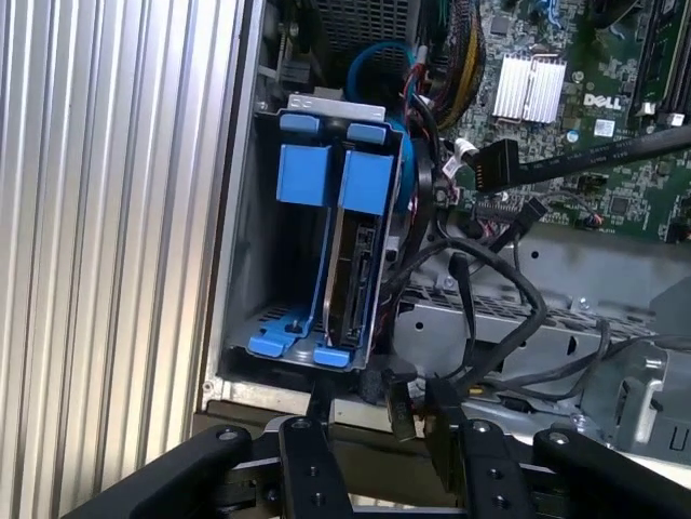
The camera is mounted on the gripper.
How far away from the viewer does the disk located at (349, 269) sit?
7.9 inches
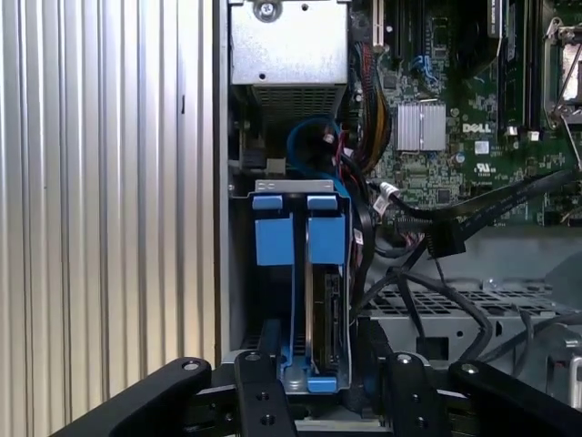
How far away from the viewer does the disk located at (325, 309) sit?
8.2 inches
